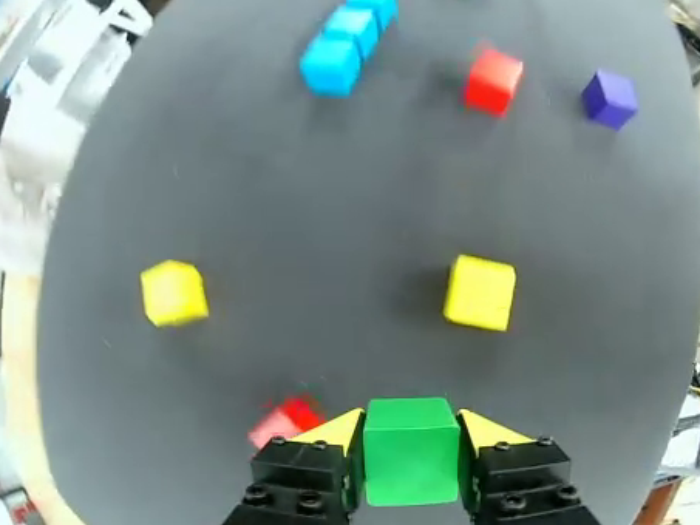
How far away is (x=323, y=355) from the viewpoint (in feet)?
0.615

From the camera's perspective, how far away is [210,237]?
21.7cm

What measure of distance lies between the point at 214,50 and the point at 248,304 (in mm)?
259

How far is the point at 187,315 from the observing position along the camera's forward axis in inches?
7.71

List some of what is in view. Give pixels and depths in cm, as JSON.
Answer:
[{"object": "red cube", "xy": [283, 420], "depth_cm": 16.0}, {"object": "green cube", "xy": [411, 453], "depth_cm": 8.3}]

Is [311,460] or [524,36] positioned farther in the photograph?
[524,36]

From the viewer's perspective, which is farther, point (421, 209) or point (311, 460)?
point (421, 209)

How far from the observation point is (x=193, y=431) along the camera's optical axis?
7.80 inches

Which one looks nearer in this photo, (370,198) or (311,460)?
(311,460)

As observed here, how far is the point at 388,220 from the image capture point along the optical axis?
192mm

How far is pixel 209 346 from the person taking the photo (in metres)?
0.204

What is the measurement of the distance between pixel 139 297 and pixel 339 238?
17.3 cm

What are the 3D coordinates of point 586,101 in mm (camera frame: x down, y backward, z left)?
(-130, -176, -169)

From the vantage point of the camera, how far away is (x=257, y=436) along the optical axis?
16.0 centimetres

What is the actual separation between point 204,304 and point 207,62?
0.232 meters

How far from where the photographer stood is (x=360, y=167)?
20.1 centimetres

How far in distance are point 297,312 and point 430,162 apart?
123 millimetres

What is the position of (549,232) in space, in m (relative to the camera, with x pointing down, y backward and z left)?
(-0.021, -0.171, -0.120)
